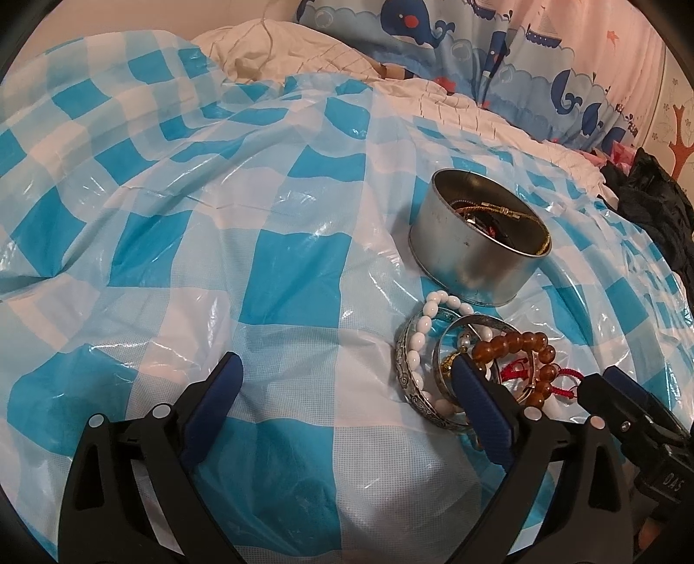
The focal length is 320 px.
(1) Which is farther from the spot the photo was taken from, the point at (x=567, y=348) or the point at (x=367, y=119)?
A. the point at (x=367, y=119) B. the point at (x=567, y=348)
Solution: A. the point at (x=367, y=119)
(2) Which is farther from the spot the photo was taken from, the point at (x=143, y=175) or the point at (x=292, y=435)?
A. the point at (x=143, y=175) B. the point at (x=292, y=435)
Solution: A. the point at (x=143, y=175)
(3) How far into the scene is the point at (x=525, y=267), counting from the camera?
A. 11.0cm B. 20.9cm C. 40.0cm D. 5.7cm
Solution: A. 11.0cm
